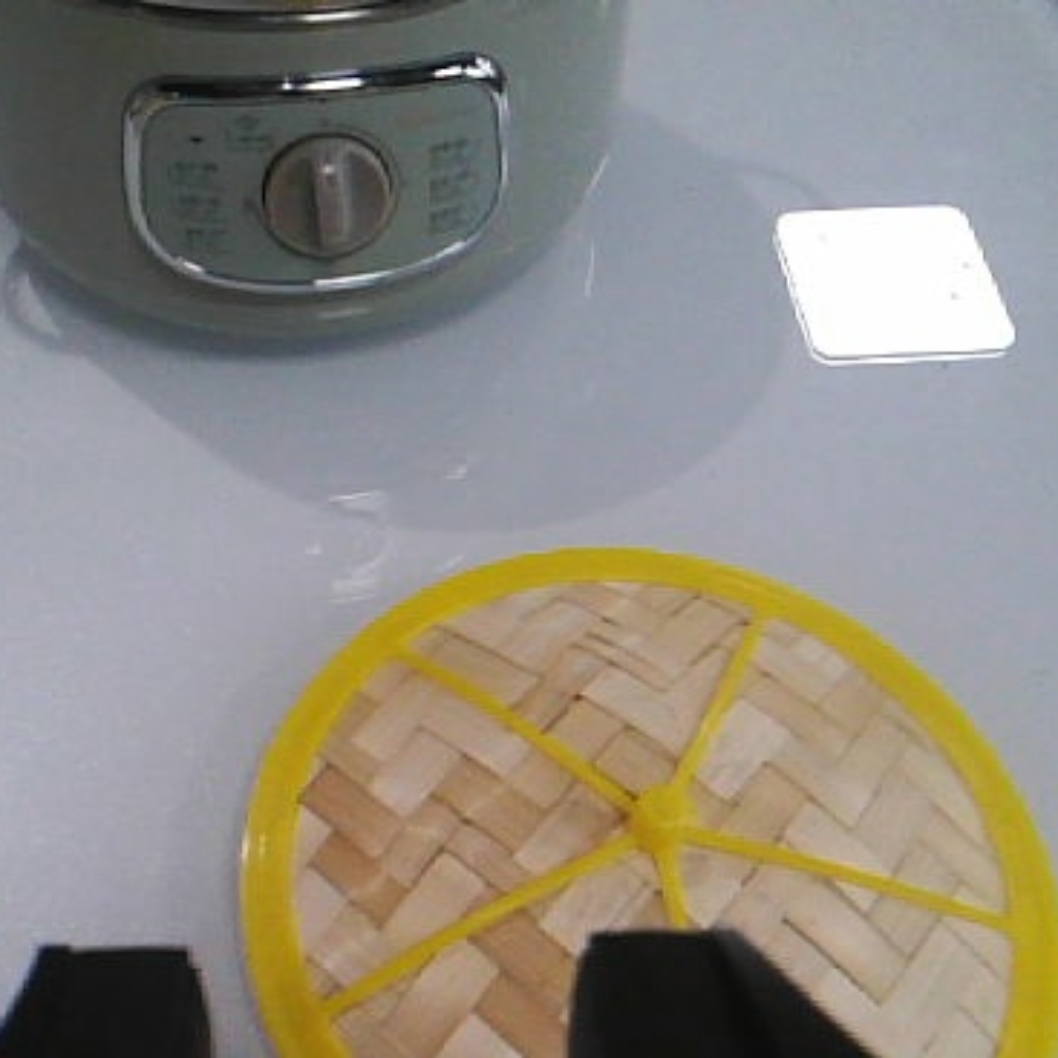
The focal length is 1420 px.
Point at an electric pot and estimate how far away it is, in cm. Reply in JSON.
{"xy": [232, 165], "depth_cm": 43.6}
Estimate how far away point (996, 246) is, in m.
0.56
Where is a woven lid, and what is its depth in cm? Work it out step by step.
Position in the image: (589, 742)
Opposite edges: (268, 1030), (996, 764)
Apparent size = √((996 - 268)² + (1030 - 764)²) = 775 px
Actual size ≈ 22.1 cm
Distance = focal length · actual size / apparent size = 1420 · 22.1 / 775 = 40.5 cm
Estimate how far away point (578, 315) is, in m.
0.54
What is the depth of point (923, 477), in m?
0.50
